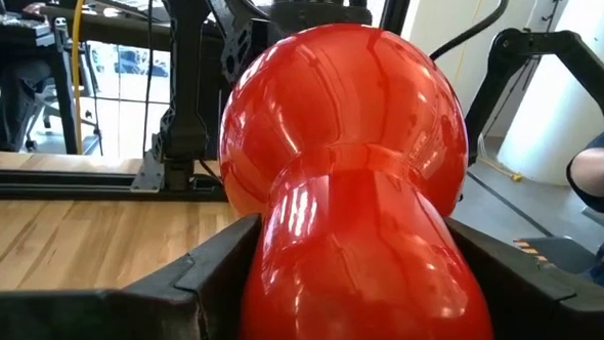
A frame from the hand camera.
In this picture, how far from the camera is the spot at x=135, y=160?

0.757 m

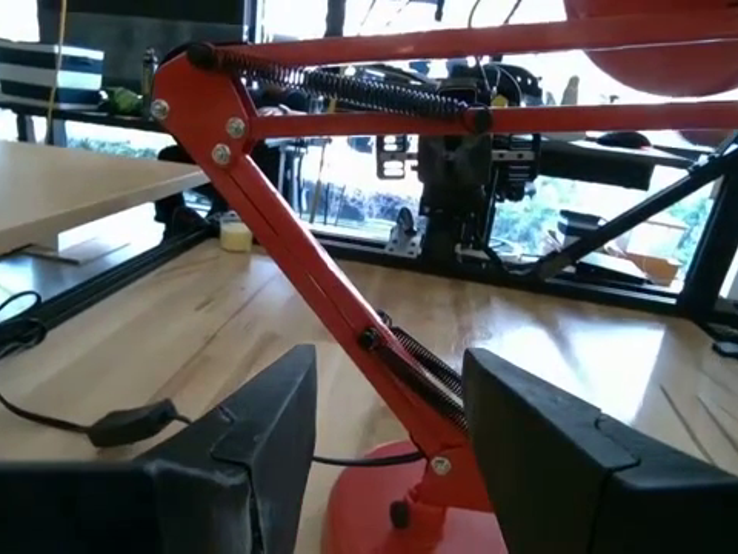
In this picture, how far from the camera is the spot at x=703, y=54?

0.191 m

